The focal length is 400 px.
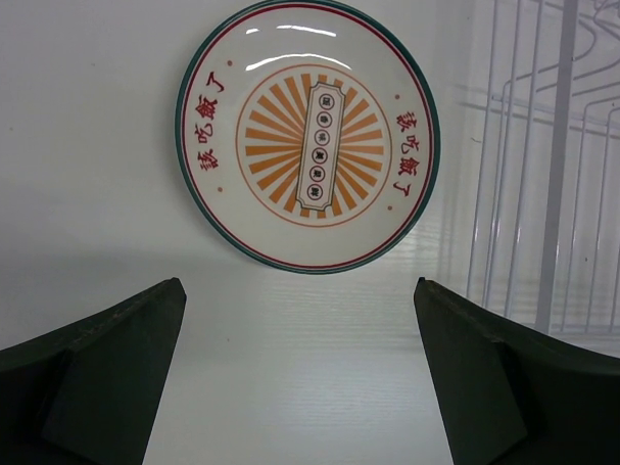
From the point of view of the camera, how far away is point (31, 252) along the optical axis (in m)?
0.26

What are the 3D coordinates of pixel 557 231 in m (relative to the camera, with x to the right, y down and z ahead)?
(0.238, -0.001, 0.379)

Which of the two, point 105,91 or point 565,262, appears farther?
point 565,262

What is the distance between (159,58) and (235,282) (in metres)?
0.17

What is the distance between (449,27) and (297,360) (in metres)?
0.31

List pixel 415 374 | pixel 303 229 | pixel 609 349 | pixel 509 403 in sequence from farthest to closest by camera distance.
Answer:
pixel 609 349 → pixel 415 374 → pixel 303 229 → pixel 509 403

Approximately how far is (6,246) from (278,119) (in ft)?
0.66

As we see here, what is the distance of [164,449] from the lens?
285 mm

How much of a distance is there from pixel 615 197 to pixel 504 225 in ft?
0.46

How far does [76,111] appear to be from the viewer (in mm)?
267

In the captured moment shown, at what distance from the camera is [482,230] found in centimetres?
35.5

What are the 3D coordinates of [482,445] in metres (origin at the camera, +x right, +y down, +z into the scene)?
(0.039, 0.048, 0.089)

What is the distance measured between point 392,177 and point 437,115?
2.88 inches

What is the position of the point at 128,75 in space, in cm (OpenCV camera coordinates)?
(-12.5, -10.8, 27.6)

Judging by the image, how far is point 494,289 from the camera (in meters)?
0.36

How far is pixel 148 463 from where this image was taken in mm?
282

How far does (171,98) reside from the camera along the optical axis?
0.28m

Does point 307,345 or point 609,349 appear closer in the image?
point 307,345

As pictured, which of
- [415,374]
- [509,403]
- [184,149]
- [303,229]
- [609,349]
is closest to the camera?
[509,403]

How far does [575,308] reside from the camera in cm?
38.6

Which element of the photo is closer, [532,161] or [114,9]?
[114,9]

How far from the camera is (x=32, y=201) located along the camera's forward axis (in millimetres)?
261

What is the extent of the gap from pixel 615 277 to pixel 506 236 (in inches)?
5.67
